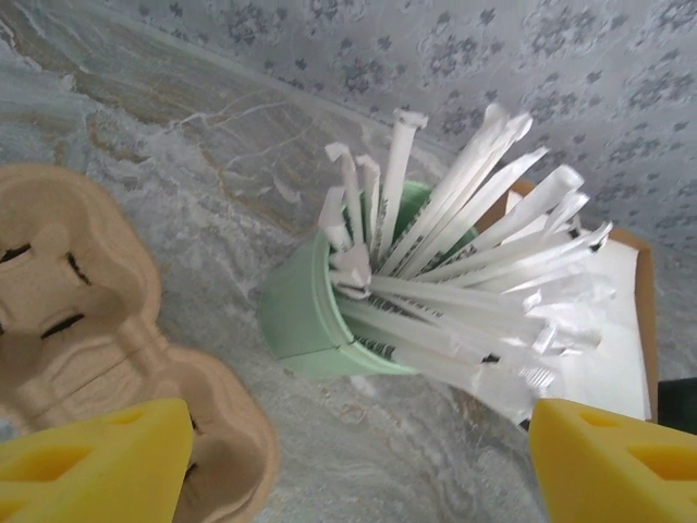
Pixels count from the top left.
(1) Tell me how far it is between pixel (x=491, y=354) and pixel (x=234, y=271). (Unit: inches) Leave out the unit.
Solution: 9.2
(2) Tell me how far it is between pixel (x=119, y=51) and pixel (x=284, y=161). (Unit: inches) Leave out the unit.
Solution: 6.5
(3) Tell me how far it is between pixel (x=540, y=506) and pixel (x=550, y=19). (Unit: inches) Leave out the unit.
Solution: 16.9
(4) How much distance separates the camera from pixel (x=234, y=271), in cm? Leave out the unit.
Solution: 34.8
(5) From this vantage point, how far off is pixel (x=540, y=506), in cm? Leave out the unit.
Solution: 40.4
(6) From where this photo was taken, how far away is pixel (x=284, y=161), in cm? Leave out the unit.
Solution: 39.3
